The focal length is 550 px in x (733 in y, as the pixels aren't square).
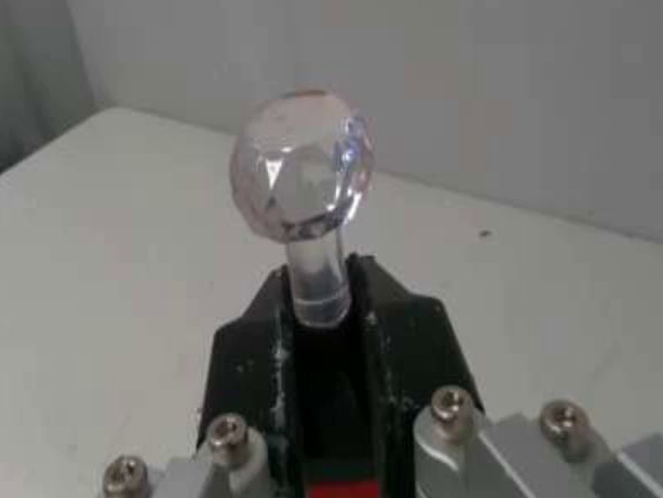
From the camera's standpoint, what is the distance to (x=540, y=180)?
38.0cm

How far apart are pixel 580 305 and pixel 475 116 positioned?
4.81 inches

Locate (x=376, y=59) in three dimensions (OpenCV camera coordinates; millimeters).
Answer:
(33, -108, 419)

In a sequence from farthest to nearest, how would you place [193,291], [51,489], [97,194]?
[97,194], [193,291], [51,489]

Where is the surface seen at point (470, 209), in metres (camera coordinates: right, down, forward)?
(0.099, -0.021, 0.403)

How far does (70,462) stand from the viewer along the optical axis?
11.77 inches

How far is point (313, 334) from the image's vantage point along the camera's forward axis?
0.382 feet

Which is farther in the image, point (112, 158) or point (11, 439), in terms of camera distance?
point (112, 158)

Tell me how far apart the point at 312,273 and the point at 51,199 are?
1.595 feet

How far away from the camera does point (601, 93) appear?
0.337 m

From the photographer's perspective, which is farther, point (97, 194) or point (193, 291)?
point (97, 194)

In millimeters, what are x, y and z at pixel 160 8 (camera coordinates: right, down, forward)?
(-173, -182, 540)

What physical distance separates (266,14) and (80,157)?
25.6 centimetres

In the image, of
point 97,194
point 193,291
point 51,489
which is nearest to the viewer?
point 51,489

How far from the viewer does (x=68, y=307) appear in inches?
15.60

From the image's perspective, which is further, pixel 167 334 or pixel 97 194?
pixel 97 194

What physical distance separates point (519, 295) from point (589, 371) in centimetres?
5.6

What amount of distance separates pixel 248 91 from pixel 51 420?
11.20 inches

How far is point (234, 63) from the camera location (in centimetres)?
50.8

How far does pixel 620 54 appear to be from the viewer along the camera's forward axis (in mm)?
323

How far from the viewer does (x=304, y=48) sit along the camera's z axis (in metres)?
0.453

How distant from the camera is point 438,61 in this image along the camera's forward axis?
0.390 m

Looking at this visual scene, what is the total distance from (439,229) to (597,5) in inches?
5.56
